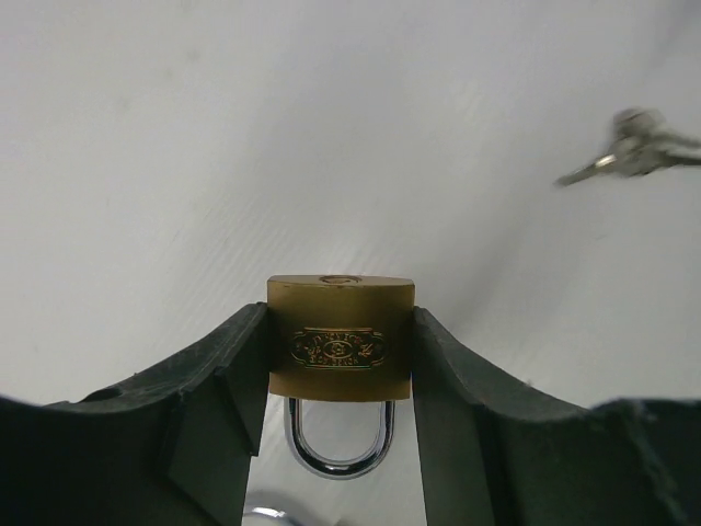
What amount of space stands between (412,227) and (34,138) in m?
0.216

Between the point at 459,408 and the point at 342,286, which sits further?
the point at 342,286

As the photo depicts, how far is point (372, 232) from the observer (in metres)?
0.218

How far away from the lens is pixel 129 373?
0.221m

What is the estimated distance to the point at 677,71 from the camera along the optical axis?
0.701 ft

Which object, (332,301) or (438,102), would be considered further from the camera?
(438,102)

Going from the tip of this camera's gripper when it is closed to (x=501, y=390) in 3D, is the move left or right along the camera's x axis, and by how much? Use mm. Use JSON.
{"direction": "right", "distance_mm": 32}

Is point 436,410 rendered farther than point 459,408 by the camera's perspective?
Yes

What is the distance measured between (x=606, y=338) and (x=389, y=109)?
6.18 inches

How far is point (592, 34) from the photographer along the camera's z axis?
21.9cm

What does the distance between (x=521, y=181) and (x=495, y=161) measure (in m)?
0.016

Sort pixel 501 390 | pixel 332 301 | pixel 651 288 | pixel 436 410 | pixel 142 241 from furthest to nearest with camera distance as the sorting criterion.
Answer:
pixel 142 241
pixel 651 288
pixel 332 301
pixel 436 410
pixel 501 390

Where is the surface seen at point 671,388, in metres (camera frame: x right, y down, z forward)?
(0.150, 0.057, 0.201)

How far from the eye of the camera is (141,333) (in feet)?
0.731

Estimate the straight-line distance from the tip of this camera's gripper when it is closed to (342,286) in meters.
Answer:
0.017

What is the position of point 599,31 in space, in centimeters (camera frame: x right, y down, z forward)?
(12.6, -12.2, 21.8)

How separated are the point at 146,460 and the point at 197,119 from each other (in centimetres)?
20.7

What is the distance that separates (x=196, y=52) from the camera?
0.234 metres

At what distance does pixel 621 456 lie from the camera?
0.122ft

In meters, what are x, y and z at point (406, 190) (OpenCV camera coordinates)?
(0.026, -0.039, 0.219)

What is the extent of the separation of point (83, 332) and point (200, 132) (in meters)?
0.124

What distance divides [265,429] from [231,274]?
0.080 meters

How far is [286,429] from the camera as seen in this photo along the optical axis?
153 millimetres

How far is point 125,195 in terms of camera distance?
23.0 cm

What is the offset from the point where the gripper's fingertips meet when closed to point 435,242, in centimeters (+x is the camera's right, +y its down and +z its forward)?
(4.5, -2.8, 6.6)

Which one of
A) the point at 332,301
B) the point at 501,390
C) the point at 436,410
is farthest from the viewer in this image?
the point at 332,301

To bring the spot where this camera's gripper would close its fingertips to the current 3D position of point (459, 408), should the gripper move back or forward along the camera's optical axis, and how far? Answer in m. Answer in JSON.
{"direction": "back", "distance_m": 0.069}
